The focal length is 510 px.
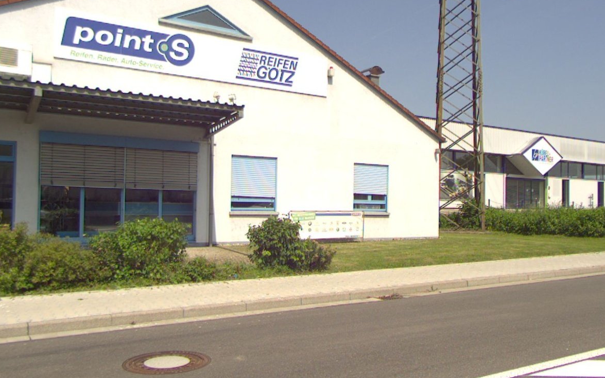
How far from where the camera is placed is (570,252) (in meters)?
15.0

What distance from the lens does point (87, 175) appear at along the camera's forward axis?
1368cm

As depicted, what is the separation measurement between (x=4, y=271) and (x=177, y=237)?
303cm

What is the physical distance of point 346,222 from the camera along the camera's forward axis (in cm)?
1800

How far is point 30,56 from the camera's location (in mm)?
13049

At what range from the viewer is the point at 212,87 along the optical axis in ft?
52.2

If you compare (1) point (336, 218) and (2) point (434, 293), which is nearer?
(2) point (434, 293)

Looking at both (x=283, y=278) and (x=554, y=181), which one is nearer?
(x=283, y=278)

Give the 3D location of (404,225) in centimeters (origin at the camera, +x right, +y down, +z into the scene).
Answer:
(406, 138, 2045)

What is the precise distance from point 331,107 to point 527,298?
11189mm

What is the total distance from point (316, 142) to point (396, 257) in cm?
639

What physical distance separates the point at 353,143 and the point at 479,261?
7628 millimetres

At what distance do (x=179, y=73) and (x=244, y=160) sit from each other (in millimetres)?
3339

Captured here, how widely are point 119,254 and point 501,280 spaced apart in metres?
7.59

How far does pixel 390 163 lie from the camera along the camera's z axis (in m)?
20.0

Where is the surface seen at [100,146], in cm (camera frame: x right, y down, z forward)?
(-565, -115, 1391)

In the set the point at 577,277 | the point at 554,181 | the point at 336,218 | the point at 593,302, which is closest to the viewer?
the point at 593,302

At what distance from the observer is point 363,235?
19.2 metres

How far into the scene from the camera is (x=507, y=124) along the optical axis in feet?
143

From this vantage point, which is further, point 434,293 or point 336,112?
point 336,112

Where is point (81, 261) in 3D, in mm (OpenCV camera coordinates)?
(-3707, 1161, 8290)

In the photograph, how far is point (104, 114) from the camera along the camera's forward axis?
13945 millimetres

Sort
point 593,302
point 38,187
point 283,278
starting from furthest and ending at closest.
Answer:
point 38,187, point 283,278, point 593,302
